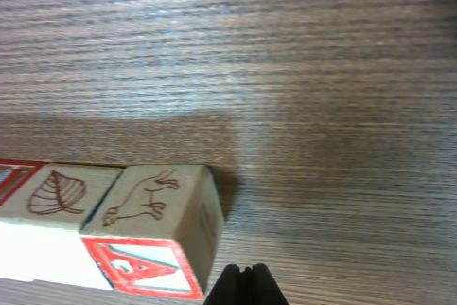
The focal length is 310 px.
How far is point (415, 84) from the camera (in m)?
0.071
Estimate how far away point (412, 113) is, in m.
0.076
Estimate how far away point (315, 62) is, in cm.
7.2
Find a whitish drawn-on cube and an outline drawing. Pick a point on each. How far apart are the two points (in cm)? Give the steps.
Whitish drawn-on cube: at (151, 232), depth ≈ 8.0 cm
Outline drawing: at (158, 183), depth ≈ 9.4 cm
Offset across the image ≈ 1.2 cm
Depth offset = 9.4 − 8.0 = 1.4 cm
Distance = √(offset across the image² + depth offset²) = √(1.2² + 1.4²) = 1.8 cm
